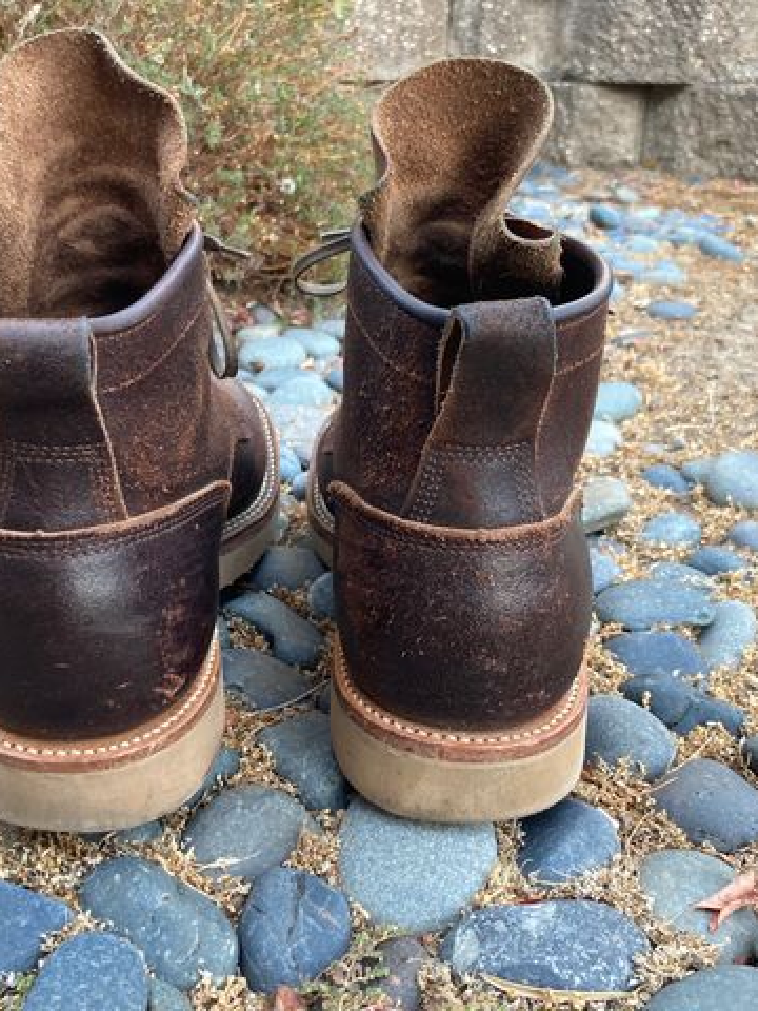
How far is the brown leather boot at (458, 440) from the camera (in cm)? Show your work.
Edge pixels: (477, 57), (434, 824)
Real size ≈ 22.4 cm
Apparent size = √((477 − 434)² + (824 − 57)²) = 768 px
Focal length ≈ 1140 px
Depth = focal length × real size ÷ apparent size = 1140 × 22.4 ÷ 768 = 33.2 cm
